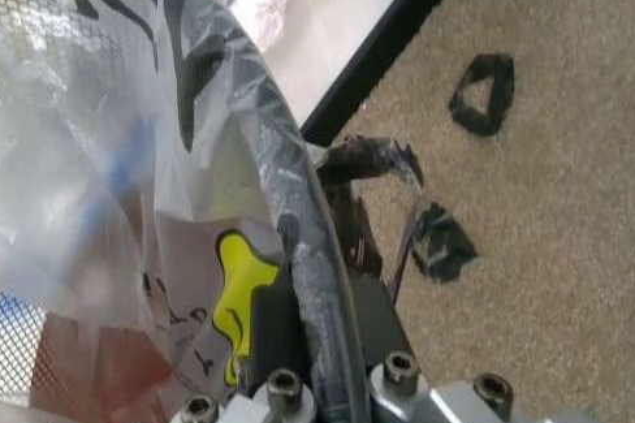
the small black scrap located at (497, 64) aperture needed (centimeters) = 5.5
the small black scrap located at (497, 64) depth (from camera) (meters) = 0.432
